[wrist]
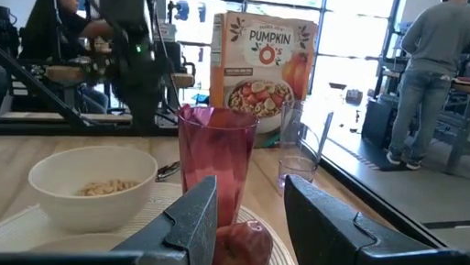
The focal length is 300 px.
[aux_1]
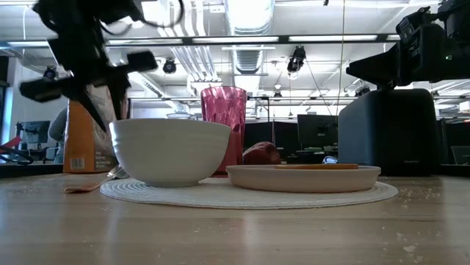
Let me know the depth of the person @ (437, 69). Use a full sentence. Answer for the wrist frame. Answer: Along the camera's viewing axis, the person @ (437, 69) is 207 centimetres out.
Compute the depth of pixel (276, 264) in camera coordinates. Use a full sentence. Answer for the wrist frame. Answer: In camera coordinates, pixel (276, 264) has a depth of 26 centimetres.
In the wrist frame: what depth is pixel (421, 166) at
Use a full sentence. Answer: From the lens, pixel (421, 166) is about 234 centimetres away.
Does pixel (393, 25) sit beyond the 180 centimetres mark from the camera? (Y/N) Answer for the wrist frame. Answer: Y.
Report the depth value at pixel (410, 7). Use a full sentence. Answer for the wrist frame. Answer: The photo places pixel (410, 7) at a depth of 346 centimetres.
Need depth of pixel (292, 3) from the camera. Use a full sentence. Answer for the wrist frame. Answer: Pixel (292, 3) has a depth from the camera of 348 centimetres.
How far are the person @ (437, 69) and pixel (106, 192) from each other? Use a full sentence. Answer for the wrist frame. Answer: The person @ (437, 69) and pixel (106, 192) sit about 238 centimetres from each other.
